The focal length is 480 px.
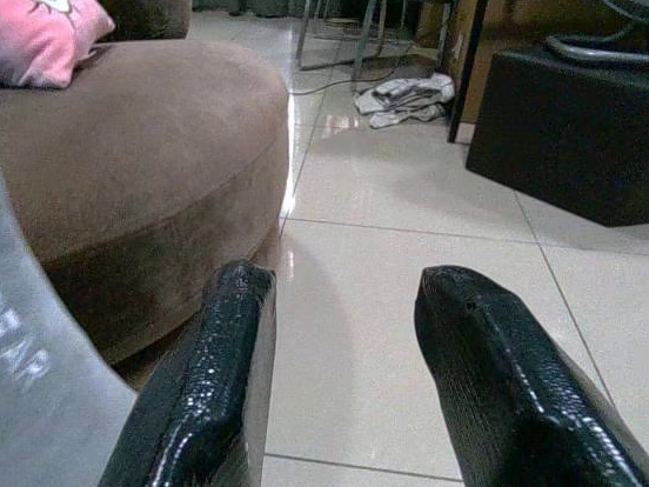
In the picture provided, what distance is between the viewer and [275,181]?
66.6 centimetres

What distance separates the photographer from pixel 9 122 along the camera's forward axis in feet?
1.501

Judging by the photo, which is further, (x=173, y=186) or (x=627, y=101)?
(x=627, y=101)

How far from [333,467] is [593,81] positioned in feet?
2.979

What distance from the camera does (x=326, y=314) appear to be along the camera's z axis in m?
0.834

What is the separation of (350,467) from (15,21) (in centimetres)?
64.4

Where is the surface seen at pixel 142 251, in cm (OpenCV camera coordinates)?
(-16.8, 0.7, 43.8)

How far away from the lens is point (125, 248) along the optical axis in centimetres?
42.3

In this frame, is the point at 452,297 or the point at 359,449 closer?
the point at 452,297

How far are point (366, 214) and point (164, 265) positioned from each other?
0.693 metres

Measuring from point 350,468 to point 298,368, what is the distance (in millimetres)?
172

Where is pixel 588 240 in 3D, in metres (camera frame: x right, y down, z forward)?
(0.581, -0.006, 1.068)

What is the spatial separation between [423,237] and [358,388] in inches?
16.96

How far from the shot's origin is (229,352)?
0.065 m

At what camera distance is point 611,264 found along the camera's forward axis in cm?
99.8

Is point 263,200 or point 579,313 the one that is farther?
point 579,313

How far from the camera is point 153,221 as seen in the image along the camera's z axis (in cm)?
43.8

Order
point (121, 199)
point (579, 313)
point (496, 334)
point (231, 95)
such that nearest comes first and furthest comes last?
point (496, 334)
point (121, 199)
point (231, 95)
point (579, 313)

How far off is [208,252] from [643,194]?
996mm

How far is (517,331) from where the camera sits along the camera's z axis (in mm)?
69

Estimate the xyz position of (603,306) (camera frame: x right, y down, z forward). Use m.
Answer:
(0.515, 0.116, 0.895)

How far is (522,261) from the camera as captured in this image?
3.246 feet

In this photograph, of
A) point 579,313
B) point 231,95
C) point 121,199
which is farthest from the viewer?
point 579,313
